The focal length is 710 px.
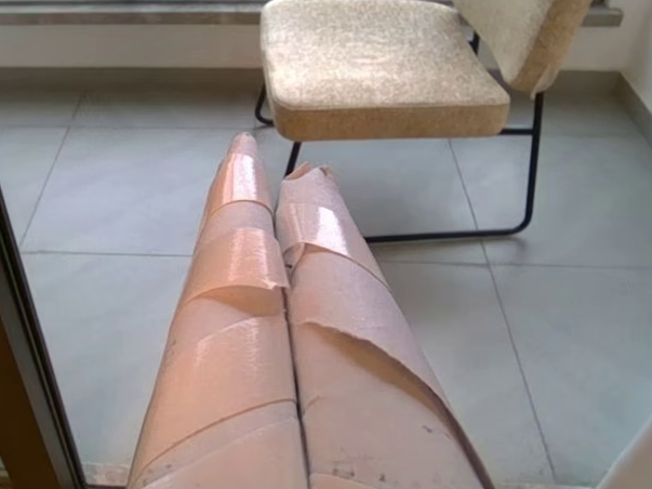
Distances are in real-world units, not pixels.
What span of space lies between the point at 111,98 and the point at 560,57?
1.436m

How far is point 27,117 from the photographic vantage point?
2.201 metres

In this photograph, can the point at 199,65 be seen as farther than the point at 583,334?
Yes

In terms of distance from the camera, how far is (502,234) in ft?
6.272

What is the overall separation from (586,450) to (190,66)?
5.461 feet

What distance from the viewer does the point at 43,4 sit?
2199 millimetres

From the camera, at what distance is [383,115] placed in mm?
1595

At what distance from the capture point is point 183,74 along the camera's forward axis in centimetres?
237.7

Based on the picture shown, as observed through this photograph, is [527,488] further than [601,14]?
No

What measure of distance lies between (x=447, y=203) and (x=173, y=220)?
748mm

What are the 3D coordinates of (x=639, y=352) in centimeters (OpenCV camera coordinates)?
(67.3, 23.6, 165.7)

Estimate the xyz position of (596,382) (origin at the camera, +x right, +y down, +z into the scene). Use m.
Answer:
(0.558, 0.291, 1.581)

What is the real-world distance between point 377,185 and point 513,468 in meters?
0.886

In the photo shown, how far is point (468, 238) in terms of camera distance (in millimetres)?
1898

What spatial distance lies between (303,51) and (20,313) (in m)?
1.120

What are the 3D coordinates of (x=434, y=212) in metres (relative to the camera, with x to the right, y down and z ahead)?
(0.279, -0.085, 1.963)

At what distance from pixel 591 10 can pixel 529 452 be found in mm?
1416

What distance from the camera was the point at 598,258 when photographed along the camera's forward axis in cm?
187.5

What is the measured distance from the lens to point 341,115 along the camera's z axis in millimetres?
1578

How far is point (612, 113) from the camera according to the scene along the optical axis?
92.34 inches
